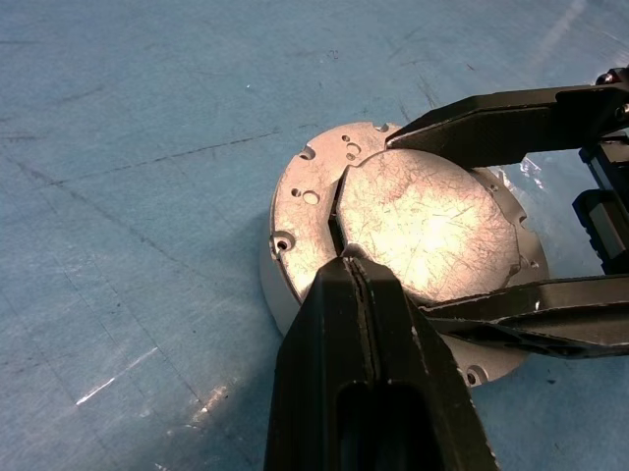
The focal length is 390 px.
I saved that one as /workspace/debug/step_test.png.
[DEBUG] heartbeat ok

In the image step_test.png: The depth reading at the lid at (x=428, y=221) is 11.6 cm.
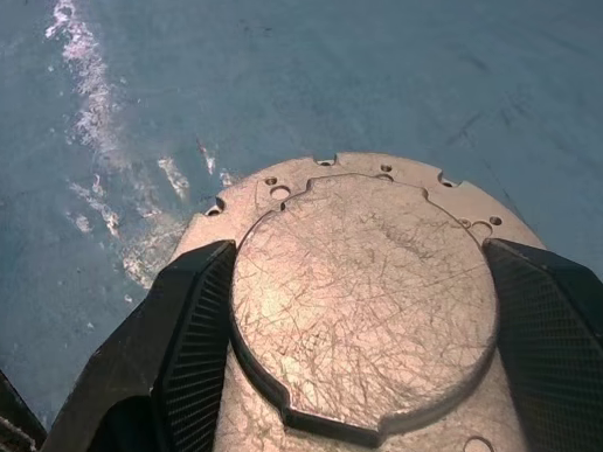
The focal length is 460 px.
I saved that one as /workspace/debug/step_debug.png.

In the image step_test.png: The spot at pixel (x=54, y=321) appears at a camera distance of 11.4 cm.
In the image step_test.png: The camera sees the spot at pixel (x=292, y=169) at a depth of 12.3 cm.
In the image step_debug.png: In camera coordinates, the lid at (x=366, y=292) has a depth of 9.5 cm.
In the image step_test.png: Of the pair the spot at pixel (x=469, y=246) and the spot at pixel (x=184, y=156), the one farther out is the spot at pixel (x=184, y=156).
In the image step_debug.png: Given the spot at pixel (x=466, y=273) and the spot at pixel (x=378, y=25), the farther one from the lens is the spot at pixel (x=378, y=25).
